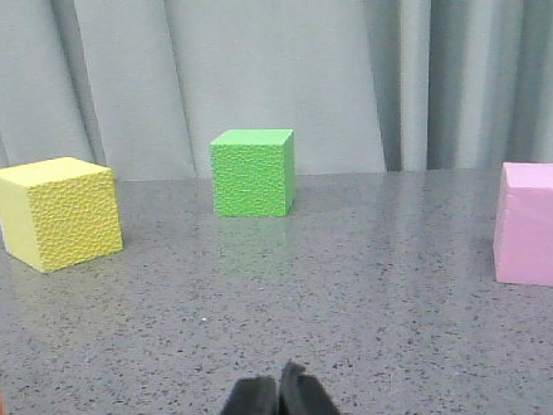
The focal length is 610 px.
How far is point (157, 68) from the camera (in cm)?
58.8
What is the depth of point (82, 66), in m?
0.599
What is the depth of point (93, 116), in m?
0.617
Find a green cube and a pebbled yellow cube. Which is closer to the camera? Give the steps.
Green cube: pixel (251, 160), depth ≈ 48.9 cm
Pebbled yellow cube: pixel (55, 204), depth ≈ 40.3 cm
Depths: 40.3 < 48.9
Closer to the camera: pebbled yellow cube
